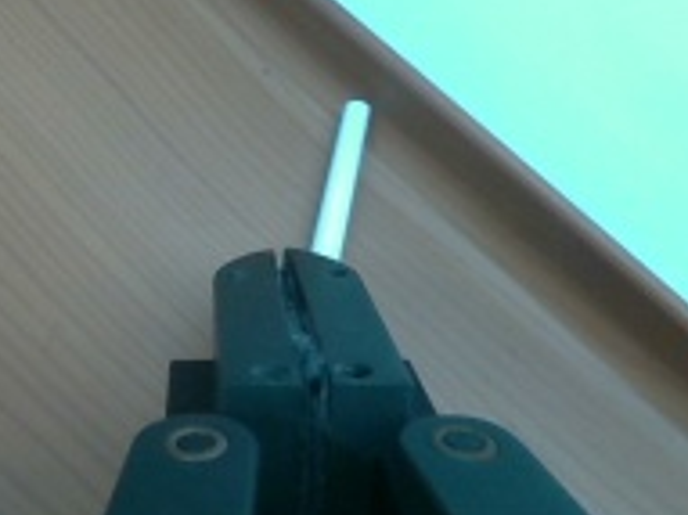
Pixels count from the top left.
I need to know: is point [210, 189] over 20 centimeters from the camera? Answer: No
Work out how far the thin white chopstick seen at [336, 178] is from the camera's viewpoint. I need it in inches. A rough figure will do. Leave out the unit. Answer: 5
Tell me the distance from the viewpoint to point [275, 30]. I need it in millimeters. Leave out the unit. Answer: 132
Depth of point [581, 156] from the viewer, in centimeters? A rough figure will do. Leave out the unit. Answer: 14
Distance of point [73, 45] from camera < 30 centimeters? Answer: Yes
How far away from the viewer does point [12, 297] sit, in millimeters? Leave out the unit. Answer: 114
